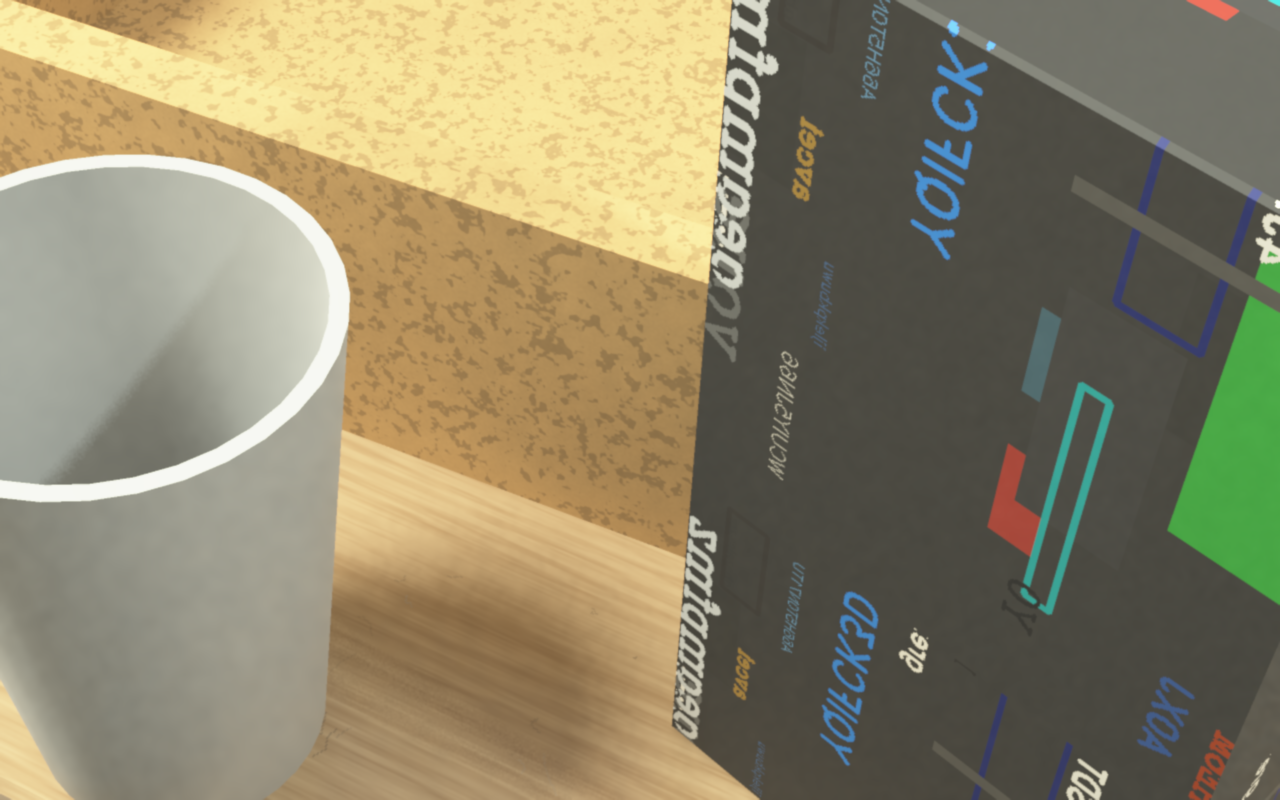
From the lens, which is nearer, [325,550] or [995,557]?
[995,557]

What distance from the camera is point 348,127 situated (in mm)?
375

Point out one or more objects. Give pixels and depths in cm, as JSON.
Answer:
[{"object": "cup", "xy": [201, 555], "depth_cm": 29.3}]

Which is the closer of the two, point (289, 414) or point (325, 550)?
point (289, 414)

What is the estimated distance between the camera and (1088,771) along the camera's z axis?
0.286 metres

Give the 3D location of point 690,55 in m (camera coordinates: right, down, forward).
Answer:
(0.013, -0.089, 0.515)

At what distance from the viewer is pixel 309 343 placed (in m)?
0.326

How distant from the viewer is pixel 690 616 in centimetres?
34.7

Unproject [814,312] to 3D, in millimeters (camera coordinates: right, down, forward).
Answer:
(24, -12, 277)

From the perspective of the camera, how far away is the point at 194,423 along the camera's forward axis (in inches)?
14.10

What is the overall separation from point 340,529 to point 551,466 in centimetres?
4.5

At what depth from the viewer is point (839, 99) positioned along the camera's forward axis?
25.1cm

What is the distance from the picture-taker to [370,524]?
40.5 centimetres

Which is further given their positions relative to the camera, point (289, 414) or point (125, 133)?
point (125, 133)

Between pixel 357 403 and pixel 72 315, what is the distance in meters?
0.086

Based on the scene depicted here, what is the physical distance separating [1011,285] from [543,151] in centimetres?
25.3

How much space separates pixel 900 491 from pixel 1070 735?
4.2cm

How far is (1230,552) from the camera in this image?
24.2cm
